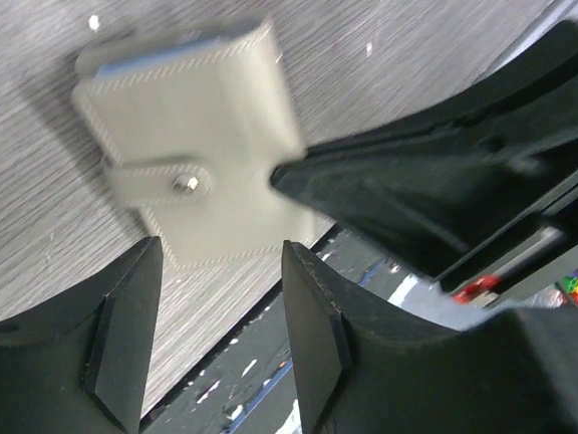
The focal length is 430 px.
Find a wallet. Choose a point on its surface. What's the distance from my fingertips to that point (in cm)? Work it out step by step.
Where the fingertips would meet: at (218, 247), depth ≈ 14.9 cm
Wallet: at (182, 96), depth ≈ 15.3 cm
Ahead = object depth − fingertip depth = 15.3 − 14.9 = 0.4 cm
Right of the fingertips ≈ -1.3 cm
Down from the fingertips ≈ -5.3 cm
Total distance = √(ahead² + right² + down²) = √(0.4² + (-1.3)² + (-5.3)²) = 5.5 cm
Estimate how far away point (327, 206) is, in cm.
18.3
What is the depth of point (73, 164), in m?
0.186
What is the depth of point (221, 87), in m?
0.150
